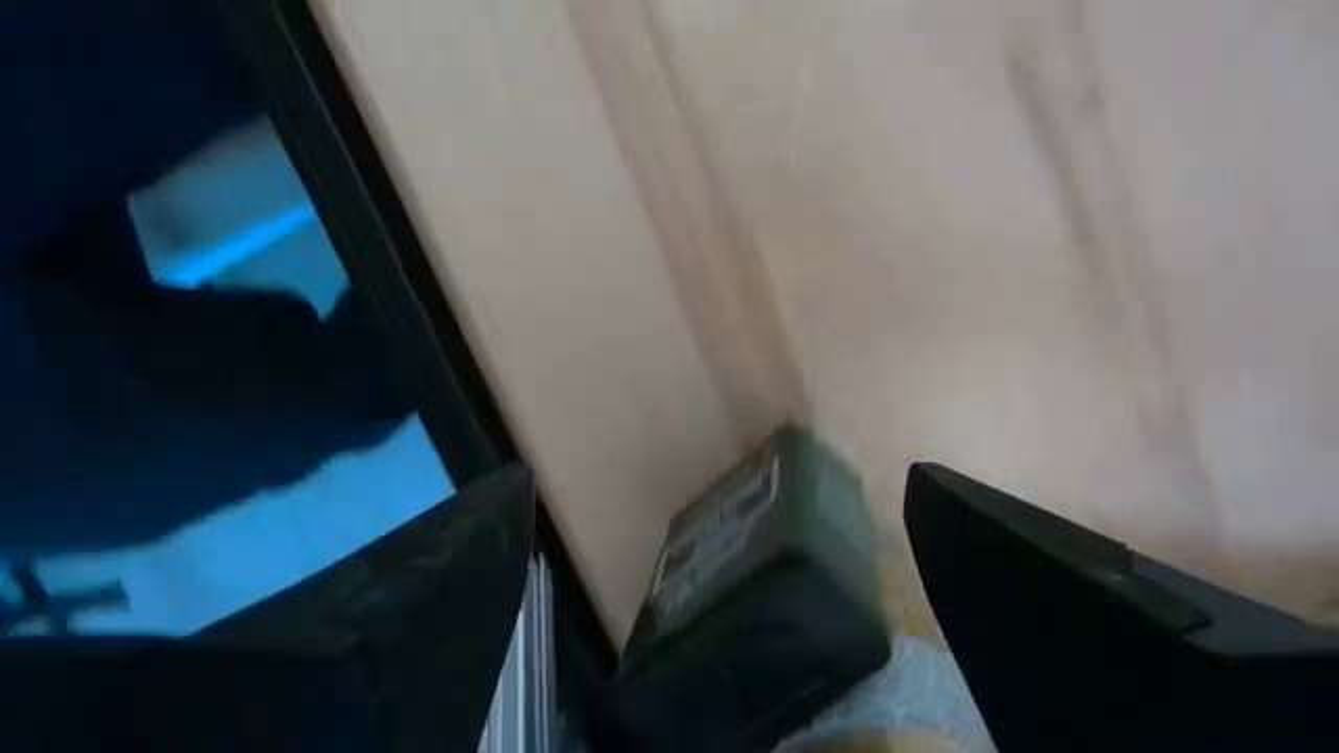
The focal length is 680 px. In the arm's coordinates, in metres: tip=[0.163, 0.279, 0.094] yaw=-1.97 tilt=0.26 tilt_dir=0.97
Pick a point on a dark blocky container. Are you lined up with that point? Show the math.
Dark blocky container: pixel (758, 569)
Where the gripper would land: (785, 343)
Offset right in the picture ≈ 0.003 m
Offset up in the picture ≈ -0.027 m
Picture right, in the arm's axes = (cos(yaw), sin(yaw)) = (cos(-1.97), sin(-1.97)) = (-0.389, -0.921)
Picture up, in the arm's axes = (-sin(yaw), cos(yaw)) = (0.921, -0.389)
Move = offset right · picture right + offset up · picture up = 0.003 · (-0.389, -0.921) + (-0.027) · (0.921, -0.389) = (-0.026, 0.008) m
New position = tip + move = (0.163, 0.279) + (-0.026, 0.008) = (0.137, 0.287) m
Length of the move = √((-0.026)² + 0.008²) = 0.027 m
Lined up (within 0.02 m)? 0.027 ≥ 0.02, so no
